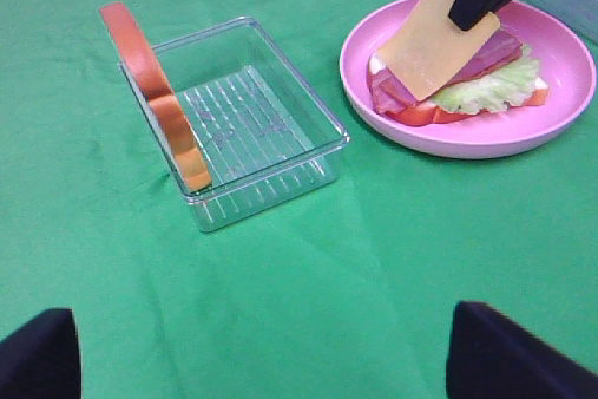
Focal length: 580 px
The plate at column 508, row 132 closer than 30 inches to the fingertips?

Yep

